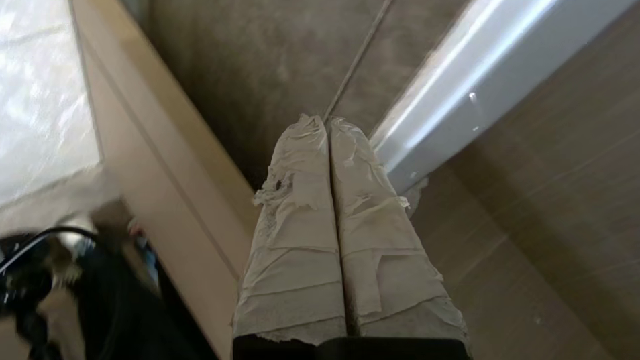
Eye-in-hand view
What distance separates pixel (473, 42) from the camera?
Approximately 0.364 m

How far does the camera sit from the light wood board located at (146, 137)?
Approximately 0.754 m

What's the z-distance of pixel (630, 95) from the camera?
Approximately 1.121 m

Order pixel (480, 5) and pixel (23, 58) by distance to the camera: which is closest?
Pixel (480, 5)

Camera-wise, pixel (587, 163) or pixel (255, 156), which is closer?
Pixel (255, 156)

